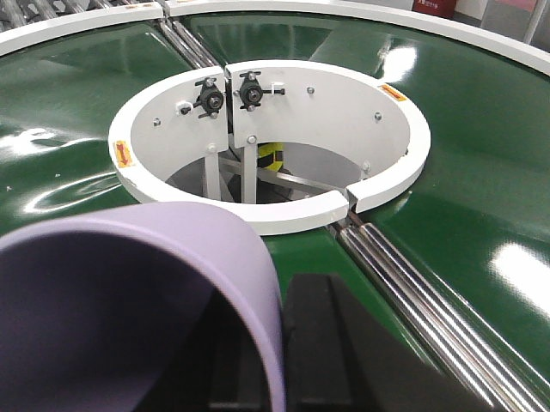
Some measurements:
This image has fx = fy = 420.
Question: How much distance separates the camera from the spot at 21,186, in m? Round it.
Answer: That's 0.74 meters.

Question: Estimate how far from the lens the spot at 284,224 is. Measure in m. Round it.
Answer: Somewhere near 0.65 meters.

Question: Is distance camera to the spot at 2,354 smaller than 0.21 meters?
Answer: Yep.

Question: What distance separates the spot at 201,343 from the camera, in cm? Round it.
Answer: 9 centimeters, roughly.

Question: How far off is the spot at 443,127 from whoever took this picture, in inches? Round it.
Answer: I'd estimate 37 inches.

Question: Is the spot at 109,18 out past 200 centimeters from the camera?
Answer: Nope.

